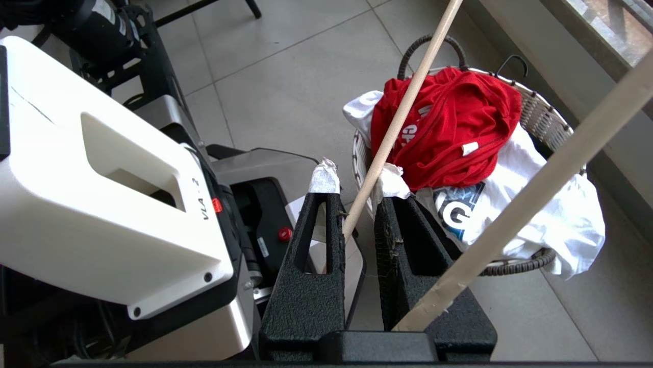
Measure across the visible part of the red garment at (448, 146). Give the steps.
Actual size ≈ 20.2 cm
Opposite edges: (428, 187), (484, 75)
Size in pixels = √((484 - 428)² + (187 - 75)²) = 125 px
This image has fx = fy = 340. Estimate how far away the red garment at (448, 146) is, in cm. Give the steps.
Distance = focal length × actual size / size in pixels = 340 × 20.2 / 125 = 54.9 cm
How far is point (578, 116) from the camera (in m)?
0.81
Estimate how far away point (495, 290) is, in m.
0.81
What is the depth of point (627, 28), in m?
0.64
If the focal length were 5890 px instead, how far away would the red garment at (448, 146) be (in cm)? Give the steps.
Distance = focal length × actual size / size in pixels = 5890 × 20.2 / 125 = 951.8 cm
